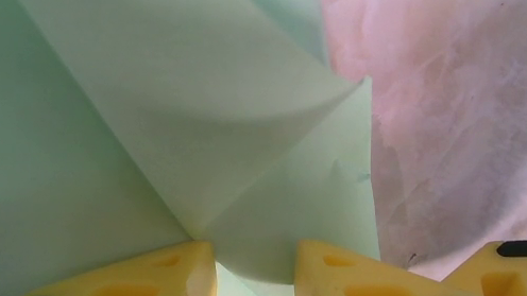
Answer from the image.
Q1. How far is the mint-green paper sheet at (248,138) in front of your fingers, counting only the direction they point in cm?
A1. 0.8 centimeters.

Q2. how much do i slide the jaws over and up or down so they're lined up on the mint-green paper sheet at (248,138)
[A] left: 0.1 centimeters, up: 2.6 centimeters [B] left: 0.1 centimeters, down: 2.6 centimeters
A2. A

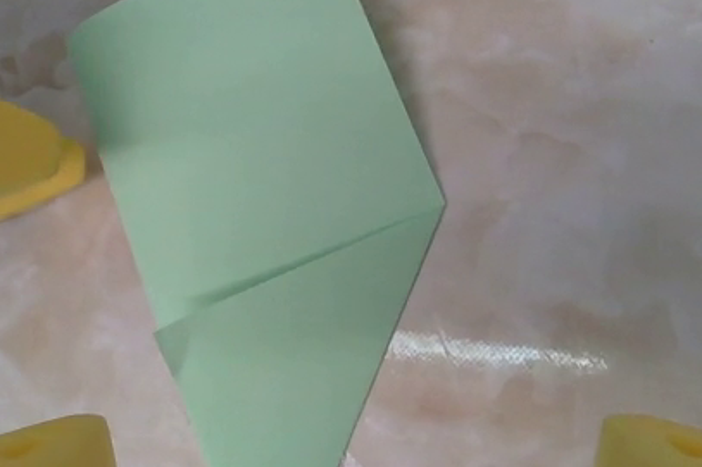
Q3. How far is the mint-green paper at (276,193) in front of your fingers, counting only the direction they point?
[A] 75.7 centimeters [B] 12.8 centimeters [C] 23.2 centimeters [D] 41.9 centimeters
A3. B

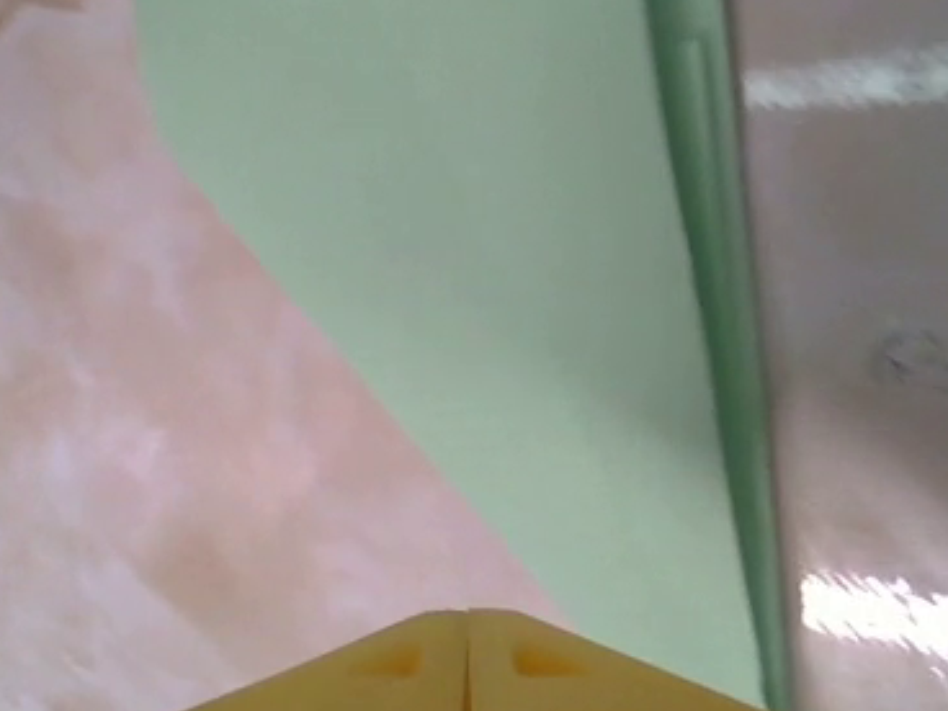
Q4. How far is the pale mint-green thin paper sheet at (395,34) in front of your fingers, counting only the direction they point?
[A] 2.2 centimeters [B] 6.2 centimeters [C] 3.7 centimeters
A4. B

